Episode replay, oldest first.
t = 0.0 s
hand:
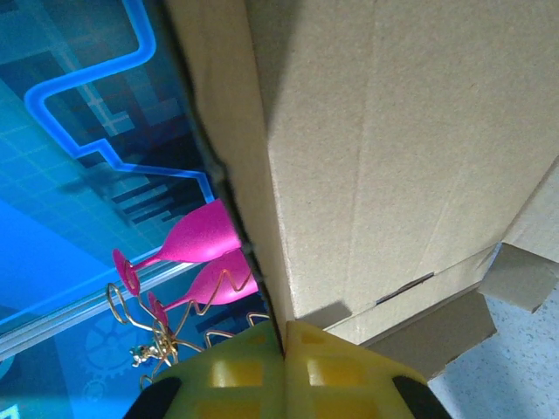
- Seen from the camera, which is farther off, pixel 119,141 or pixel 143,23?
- It would be pixel 119,141.
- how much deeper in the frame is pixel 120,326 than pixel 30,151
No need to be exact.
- 39 centimetres, approximately.
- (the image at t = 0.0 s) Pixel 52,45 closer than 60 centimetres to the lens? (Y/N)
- Y
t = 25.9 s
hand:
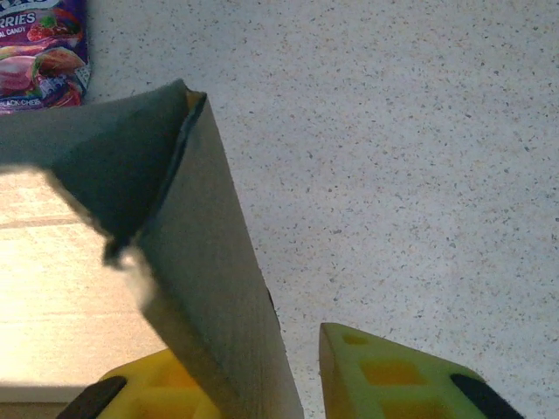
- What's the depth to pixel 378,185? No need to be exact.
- Looks like 31 centimetres.
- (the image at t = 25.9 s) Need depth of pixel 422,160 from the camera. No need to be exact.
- Close to 31 centimetres.
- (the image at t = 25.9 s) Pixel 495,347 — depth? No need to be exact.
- Depth: 29 centimetres.
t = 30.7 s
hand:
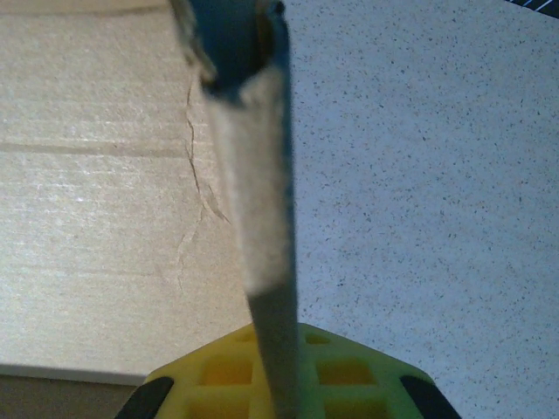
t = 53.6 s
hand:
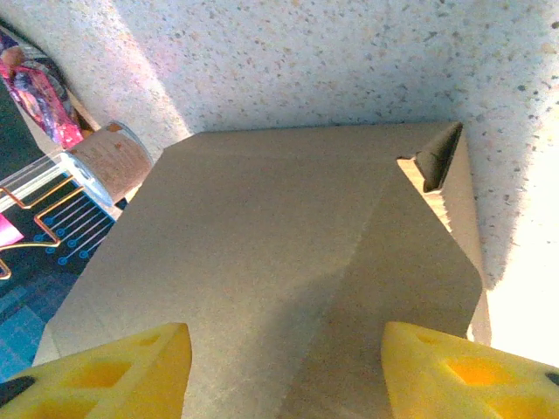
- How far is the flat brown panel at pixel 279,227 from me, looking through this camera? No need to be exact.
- Estimated at 13 centimetres.
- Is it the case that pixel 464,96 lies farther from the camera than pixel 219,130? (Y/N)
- N
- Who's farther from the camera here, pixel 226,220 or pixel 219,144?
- pixel 219,144
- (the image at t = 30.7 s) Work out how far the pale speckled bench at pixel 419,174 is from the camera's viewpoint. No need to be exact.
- Close to 36 centimetres.
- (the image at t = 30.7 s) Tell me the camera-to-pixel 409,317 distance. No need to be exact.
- Depth: 34 centimetres.
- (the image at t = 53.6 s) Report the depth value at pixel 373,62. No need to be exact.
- Roughly 15 centimetres from the viewpoint.
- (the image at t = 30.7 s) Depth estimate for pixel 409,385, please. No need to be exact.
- Maybe 6 centimetres.
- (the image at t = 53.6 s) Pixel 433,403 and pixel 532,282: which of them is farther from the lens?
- Pixel 532,282 is more distant.
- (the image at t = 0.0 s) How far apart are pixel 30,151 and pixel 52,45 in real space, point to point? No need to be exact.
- Roughly 15 centimetres.
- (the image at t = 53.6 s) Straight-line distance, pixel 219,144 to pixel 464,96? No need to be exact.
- approx 14 centimetres
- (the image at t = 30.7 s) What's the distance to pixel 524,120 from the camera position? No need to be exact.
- Roughly 39 centimetres.
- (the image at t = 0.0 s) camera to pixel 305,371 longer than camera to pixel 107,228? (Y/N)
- N
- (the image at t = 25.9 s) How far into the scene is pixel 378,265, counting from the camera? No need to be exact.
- 31 centimetres.
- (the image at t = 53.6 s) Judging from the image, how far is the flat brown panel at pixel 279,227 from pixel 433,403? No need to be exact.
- They're about 8 centimetres apart.
